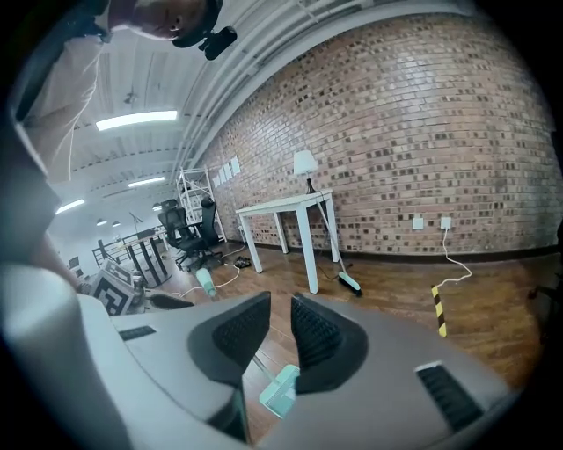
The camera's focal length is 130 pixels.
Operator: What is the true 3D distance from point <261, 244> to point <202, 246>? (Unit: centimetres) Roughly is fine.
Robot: 92 cm
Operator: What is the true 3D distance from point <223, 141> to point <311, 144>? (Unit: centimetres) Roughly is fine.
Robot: 177 cm
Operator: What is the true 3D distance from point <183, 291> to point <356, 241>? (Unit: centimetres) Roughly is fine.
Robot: 198 cm
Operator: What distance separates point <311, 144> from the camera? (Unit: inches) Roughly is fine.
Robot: 46 in
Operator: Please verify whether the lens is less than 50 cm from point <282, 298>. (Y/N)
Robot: N
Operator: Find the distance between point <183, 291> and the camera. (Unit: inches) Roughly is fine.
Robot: 49 in
